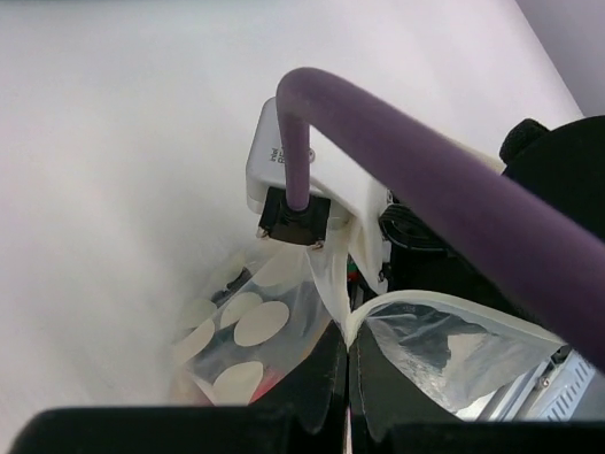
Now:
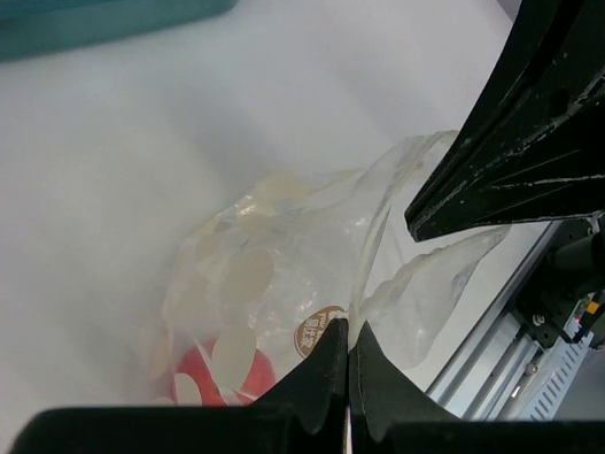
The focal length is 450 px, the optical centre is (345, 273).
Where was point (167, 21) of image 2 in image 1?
out of view
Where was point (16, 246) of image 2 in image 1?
[27, 191]
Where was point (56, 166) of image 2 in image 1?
[79, 113]
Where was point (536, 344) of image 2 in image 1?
[548, 359]
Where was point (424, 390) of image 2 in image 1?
[436, 393]
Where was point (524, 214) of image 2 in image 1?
moved
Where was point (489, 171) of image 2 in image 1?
moved
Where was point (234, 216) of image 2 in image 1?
hidden
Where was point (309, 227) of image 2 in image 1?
hidden
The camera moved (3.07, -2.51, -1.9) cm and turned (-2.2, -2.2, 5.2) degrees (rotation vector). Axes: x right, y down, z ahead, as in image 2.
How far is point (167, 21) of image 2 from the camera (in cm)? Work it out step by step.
Match in image 1: out of view, so can't triangulate
Estimated depth ≈ 37.1 cm
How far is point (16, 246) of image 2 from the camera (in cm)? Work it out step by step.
Match in image 1: (27, 191)
Lens distortion: small
Corrected for the turn = (27, 191) rotated by (2.2, 2.2, -5.2) degrees = (44, 203)
Shift in y = 203 - 246 = -43 px
Pixels from centre = 203 - 273 = -70 px
Depth = (focal length × move down - pixels from centre × move ahead) / shift = (450 × (-2.51) - (-70) × (-1.9)) / (-43) = (-1129.5 - 133) / (-43) = -1262.5 / (-43) = 29.4 cm
